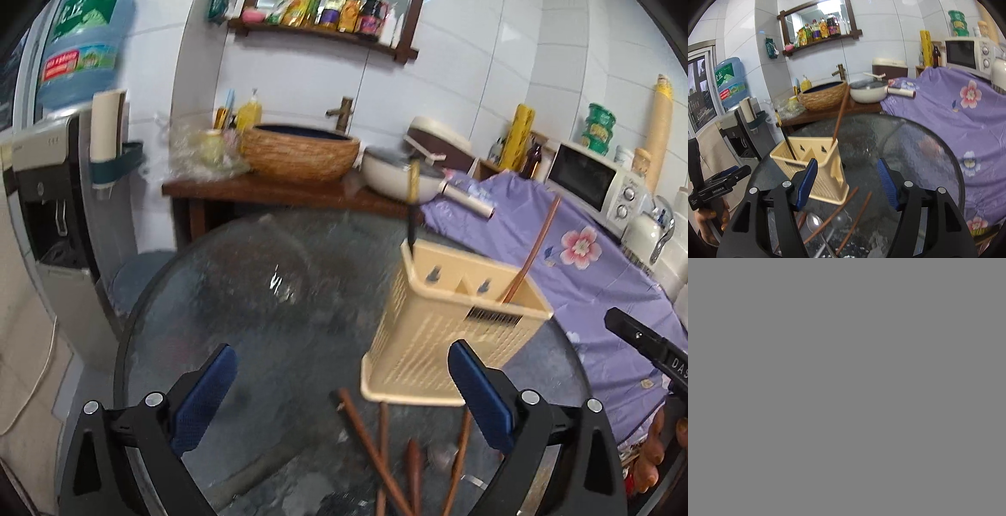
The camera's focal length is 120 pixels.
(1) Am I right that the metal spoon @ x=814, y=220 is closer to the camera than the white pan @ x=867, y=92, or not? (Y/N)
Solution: Y
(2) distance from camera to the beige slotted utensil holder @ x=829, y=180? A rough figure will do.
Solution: The camera is 20 centimetres from the beige slotted utensil holder @ x=829, y=180.
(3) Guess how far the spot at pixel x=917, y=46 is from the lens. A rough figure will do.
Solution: I'd say 85 centimetres.
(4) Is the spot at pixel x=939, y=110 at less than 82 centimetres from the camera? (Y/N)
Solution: Y
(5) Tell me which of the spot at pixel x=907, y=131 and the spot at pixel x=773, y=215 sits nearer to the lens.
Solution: The spot at pixel x=773, y=215.
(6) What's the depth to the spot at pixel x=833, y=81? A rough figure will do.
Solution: 104 centimetres or so.
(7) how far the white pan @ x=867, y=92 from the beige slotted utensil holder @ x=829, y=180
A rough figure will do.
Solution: I get 61 centimetres.
